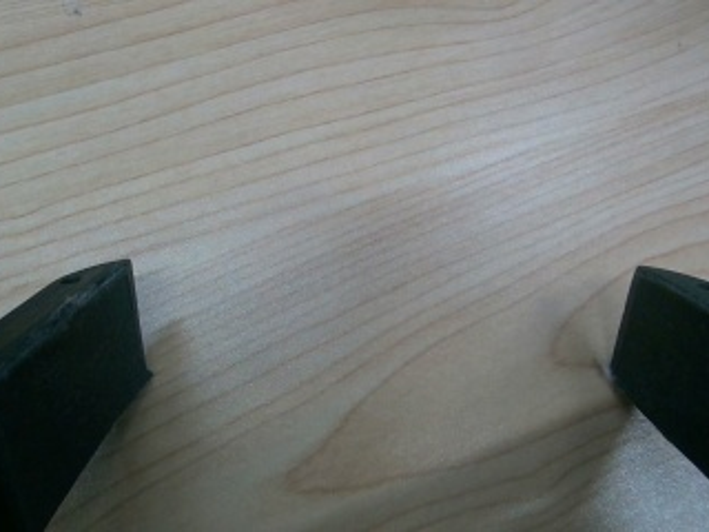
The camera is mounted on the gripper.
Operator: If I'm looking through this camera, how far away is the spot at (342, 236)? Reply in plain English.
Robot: Looks like 4 in.
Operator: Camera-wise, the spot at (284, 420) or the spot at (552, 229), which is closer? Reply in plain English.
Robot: It's the spot at (284, 420).
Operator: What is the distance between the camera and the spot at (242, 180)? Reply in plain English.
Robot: I'd say 4 in.
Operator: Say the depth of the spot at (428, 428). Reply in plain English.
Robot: 4 in or so.
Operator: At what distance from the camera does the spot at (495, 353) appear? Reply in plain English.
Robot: It's 4 in away.
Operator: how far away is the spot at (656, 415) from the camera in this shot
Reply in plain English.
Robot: I'd say 3 in.
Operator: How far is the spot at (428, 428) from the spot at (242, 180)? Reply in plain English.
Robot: I'd say 3 in.
